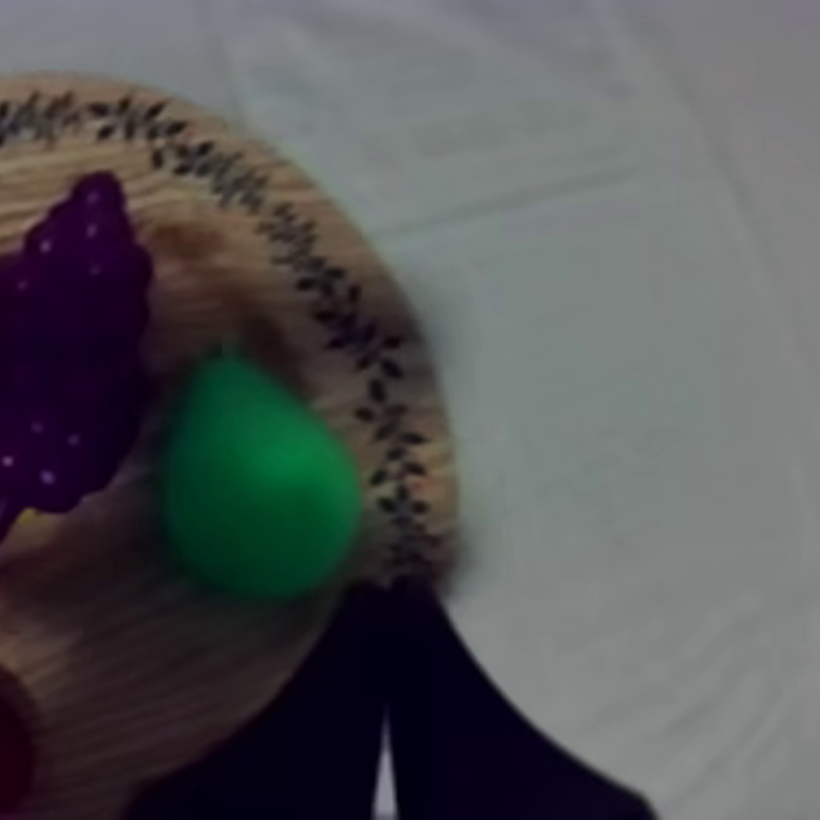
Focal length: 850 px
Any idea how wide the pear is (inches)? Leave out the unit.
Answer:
2.4
